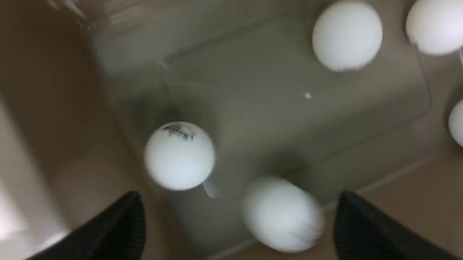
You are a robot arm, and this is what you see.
the logo ball located at (179, 155) how wide
No need to be exact.
approximately 4 centimeters
distance from camera to the logo ball located at (179, 155)? No need to be exact.
approximately 17 centimeters
The logo ball located at (179, 155) from the blurred ball located at (282, 214), distance? No need to be exact.
approximately 7 centimeters
